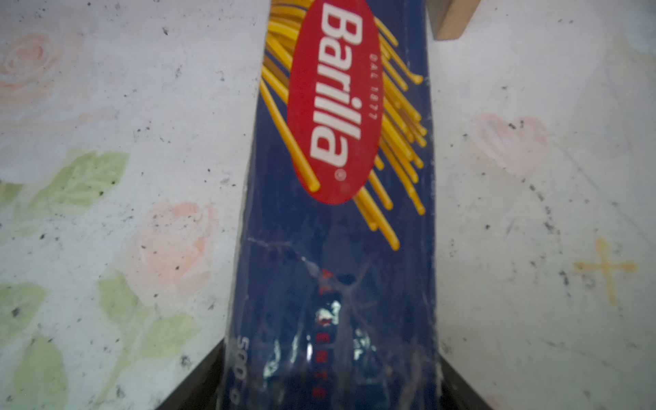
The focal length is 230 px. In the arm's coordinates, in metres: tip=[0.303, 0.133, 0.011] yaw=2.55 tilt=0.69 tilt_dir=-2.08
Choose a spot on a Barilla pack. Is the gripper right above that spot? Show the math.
Barilla pack: at (331, 338)
Going straight down, the gripper lands at: (320, 344)
Offset right in the image ≈ 0.006 m
Offset up in the image ≈ 0.013 m
Image right, in the arm's axes = (cos(yaw), sin(yaw)) = (cos(2.55), sin(2.55)) = (-0.830, 0.558)
Image up, in the arm's axes = (-sin(yaw), cos(yaw)) = (-0.558, -0.830)
Move = offset right × image right + offset up × image up = 0.006 × (-0.830, 0.558) + 0.013 × (-0.558, -0.830) = (-0.012, -0.007) m
New position = tip + move = (0.303, 0.133) + (-0.012, -0.007) = (0.291, 0.126) m
Length of the move = √((-0.012)² + (-0.007)²) = 0.014 m
Lined up (within 0.02 m)? 0.014 < 0.02, so yes
